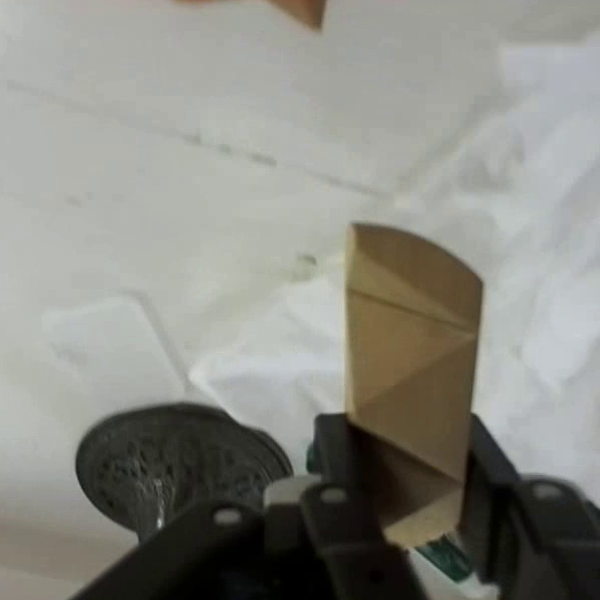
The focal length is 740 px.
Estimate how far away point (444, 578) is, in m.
0.354
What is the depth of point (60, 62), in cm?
19.9
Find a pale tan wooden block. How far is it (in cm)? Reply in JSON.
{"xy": [415, 342], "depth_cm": 14.7}
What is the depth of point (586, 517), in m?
0.121
